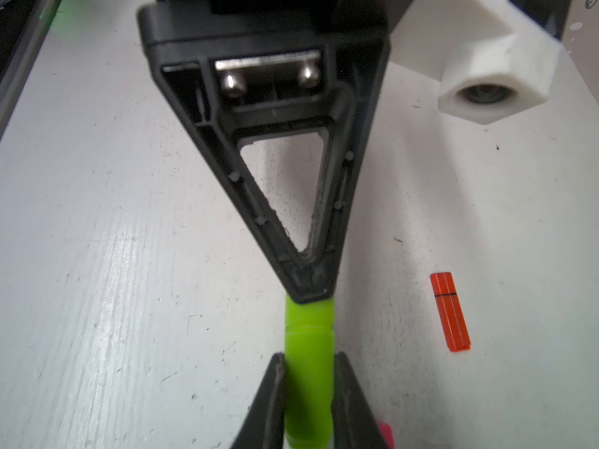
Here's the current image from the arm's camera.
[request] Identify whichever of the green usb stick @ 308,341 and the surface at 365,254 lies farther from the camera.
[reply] the surface at 365,254
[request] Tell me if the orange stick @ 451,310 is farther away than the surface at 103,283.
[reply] yep
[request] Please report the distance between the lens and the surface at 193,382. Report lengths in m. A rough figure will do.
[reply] approx. 0.15 m
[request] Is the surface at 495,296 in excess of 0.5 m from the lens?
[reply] nope
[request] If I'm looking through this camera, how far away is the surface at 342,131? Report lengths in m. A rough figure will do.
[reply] approx. 0.08 m
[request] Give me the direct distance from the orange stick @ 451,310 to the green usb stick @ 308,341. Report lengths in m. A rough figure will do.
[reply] approx. 0.16 m
